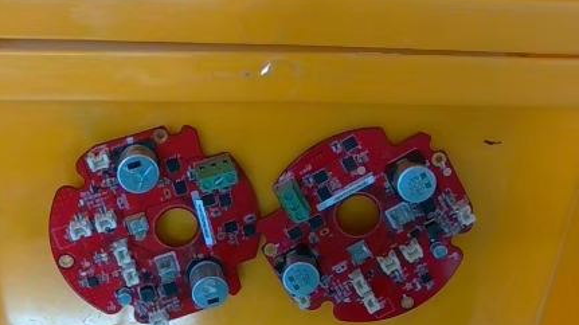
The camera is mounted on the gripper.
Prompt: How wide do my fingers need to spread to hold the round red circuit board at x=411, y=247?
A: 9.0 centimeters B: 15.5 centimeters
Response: A

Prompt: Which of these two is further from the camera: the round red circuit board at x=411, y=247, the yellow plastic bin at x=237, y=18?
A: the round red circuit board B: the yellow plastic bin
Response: A

